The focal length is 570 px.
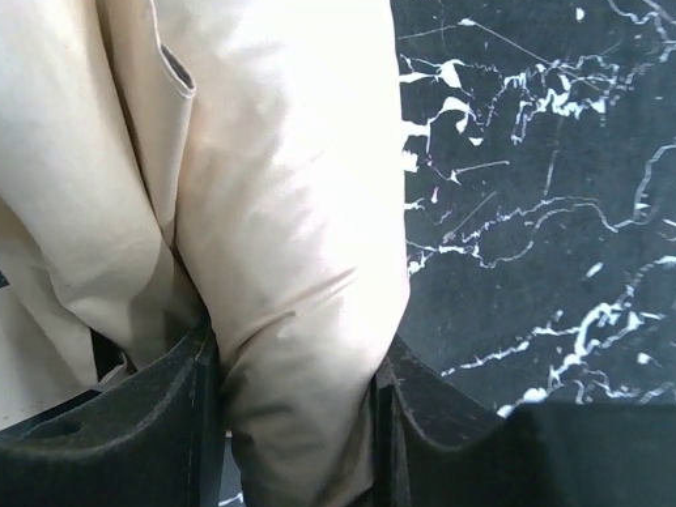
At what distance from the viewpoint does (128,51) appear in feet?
0.317

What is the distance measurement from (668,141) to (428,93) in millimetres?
144

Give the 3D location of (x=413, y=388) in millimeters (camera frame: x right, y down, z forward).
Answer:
(12, 22, 91)

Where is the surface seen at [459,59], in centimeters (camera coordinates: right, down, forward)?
(4.1, -6.5, 19.1)

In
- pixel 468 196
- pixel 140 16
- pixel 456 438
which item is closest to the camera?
pixel 456 438

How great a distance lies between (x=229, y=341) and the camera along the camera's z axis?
0.108 m

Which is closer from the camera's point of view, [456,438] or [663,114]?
[456,438]

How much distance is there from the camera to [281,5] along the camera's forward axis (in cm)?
9.9

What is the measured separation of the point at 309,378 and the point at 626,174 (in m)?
0.203

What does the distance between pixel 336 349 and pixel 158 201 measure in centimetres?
4.2

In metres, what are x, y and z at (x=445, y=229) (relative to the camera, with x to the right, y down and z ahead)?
(0.036, -0.008, 0.193)

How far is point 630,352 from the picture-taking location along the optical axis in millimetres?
258

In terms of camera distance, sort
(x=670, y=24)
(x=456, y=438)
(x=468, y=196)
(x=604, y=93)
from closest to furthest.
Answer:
(x=456, y=438)
(x=468, y=196)
(x=604, y=93)
(x=670, y=24)

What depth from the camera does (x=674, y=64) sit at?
25.9 cm

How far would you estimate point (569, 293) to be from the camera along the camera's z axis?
0.758 ft

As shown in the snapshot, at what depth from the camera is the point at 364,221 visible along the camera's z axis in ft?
0.345

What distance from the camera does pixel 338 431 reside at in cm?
10.3

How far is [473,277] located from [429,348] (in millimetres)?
30

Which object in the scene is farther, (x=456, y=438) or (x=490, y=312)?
(x=490, y=312)

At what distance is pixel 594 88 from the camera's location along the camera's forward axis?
0.230m

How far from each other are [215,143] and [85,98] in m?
0.022

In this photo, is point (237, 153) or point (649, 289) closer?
point (237, 153)

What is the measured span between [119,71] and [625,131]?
217mm
